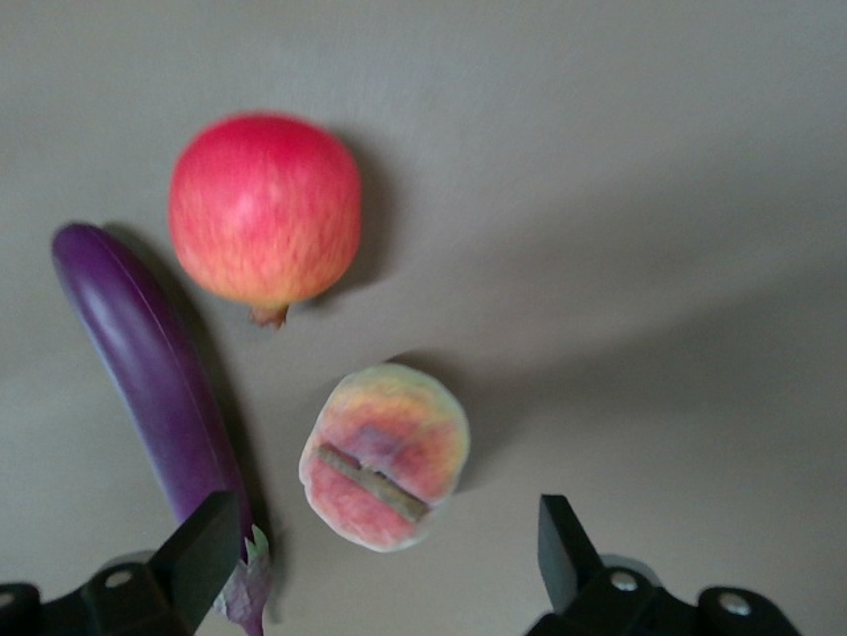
<question>Tearing strips off a print of this image starting at its bottom, which of the eggplant or the pomegranate is torn away first?</question>
<answer>The eggplant</answer>
<question>Someone told to hand over the left one of the eggplant and the peach, as seen in this photo, gives the eggplant. Was that wrong?</question>
<answer>No</answer>
<question>If you ran np.flipud on the photo, which side would the pomegranate appear on, right or left?</question>
<answer>Left</answer>
<question>Are both of these false from the camera's view: 'the pomegranate is right of the gripper' and 'the gripper is left of the pomegranate'?</question>
<answer>Yes</answer>
<question>If the eggplant were slid straight toward the peach, would it move right or left across the image?</question>
<answer>Right</answer>
<question>If pixel rows were numbered from the bottom of the photo upward, which of the pomegranate or the eggplant would sit on a higher-numbered row?</question>
<answer>The pomegranate</answer>
